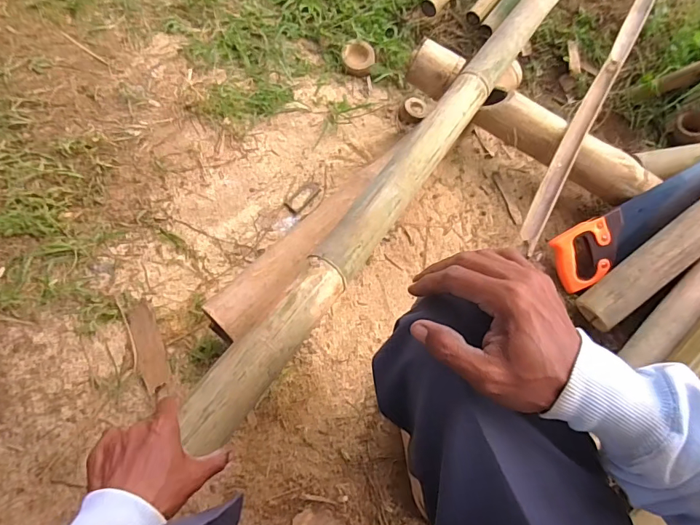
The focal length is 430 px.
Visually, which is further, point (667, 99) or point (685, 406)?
point (667, 99)

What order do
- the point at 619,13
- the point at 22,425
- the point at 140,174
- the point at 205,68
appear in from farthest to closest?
the point at 619,13 > the point at 205,68 > the point at 140,174 > the point at 22,425

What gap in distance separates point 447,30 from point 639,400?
100.0 cm

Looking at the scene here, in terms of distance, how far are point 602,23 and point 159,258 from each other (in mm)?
1138

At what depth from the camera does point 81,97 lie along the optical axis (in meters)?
0.825

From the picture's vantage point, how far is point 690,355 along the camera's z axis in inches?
24.65

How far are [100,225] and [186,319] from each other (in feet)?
0.716

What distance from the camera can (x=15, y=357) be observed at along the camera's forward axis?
677 mm

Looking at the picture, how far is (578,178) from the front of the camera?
78.7 centimetres

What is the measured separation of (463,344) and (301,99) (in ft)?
2.436

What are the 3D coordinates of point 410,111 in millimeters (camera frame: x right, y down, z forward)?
(132, -323, 896)

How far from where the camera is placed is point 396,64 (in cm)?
96.1

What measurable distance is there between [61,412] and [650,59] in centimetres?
138.0

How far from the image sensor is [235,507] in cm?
48.6

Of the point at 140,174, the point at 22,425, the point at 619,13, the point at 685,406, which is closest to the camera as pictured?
the point at 685,406

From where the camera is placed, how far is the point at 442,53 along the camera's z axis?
75.8 cm

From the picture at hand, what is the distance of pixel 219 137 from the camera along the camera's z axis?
2.727ft

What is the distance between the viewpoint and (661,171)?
2.749ft

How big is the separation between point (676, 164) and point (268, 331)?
0.879 metres

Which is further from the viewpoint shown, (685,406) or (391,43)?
(391,43)

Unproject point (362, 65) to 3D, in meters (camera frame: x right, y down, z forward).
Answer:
(0.030, -0.436, 0.935)

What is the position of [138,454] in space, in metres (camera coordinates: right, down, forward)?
(-0.195, 0.178, 0.414)

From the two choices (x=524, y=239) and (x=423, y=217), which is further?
(x=423, y=217)
